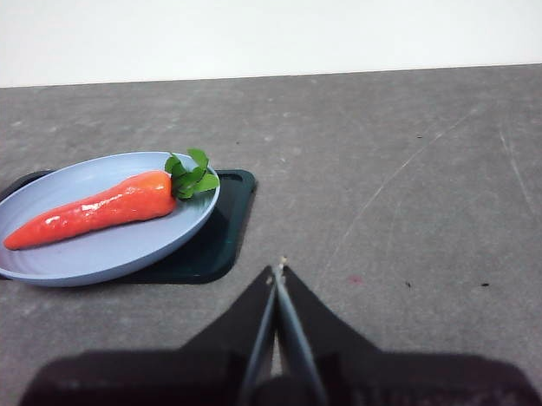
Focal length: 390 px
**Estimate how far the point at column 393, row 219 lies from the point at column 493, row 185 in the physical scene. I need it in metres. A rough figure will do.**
Looks like 0.11 m.

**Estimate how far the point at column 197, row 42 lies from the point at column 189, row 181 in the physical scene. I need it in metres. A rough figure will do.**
Looks like 0.44 m.

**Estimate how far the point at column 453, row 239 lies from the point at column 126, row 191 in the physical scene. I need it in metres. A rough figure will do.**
Looks like 0.27 m.

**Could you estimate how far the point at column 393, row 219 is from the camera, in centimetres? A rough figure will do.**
34 cm, roughly.

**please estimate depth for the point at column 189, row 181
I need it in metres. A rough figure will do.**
0.36 m or so.

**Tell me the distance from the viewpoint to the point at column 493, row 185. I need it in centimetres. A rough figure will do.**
Close to 37 cm.

